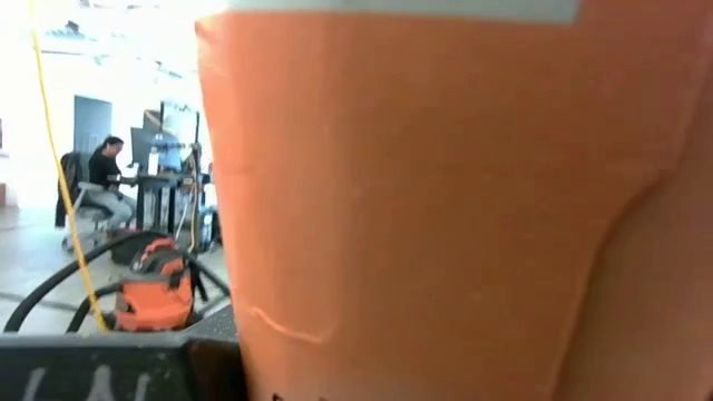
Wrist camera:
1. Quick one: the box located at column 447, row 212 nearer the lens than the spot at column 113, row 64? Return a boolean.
true
